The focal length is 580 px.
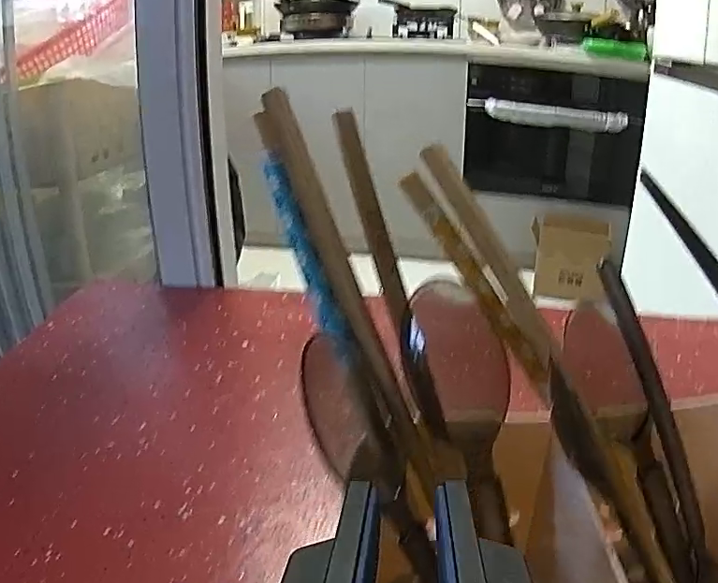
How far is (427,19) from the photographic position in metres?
1.961

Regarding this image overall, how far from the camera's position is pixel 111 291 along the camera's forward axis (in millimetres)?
600

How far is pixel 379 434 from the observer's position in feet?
0.527

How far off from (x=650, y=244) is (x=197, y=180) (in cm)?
99.0

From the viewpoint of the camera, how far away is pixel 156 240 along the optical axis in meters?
0.598

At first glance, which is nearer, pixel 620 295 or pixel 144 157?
pixel 620 295

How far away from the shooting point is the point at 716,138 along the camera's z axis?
29.71 inches

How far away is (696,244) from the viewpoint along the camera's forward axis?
82.7 cm

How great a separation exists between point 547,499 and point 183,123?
1.621 feet

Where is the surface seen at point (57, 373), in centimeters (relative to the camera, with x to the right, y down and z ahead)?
(-26.1, 6.4, 44.6)

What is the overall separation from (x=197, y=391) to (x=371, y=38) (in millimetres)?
1712

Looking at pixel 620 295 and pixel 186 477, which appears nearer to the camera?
pixel 620 295

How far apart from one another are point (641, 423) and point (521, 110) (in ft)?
5.676

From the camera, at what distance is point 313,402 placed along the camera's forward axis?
0.141 m

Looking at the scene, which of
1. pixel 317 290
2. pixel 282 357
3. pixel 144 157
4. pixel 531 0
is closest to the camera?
pixel 317 290

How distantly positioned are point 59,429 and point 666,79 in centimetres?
124.2

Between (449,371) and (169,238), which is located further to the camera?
(169,238)

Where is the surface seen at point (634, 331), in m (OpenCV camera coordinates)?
(0.088, 0.012, 0.171)

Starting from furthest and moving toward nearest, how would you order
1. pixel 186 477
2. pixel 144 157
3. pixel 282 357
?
pixel 144 157
pixel 282 357
pixel 186 477

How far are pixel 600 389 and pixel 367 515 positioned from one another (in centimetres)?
10.4

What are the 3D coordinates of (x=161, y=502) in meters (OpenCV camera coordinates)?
(-0.121, 0.123, 0.316)

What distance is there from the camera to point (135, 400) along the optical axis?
1.350 ft

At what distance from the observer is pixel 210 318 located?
0.534 m
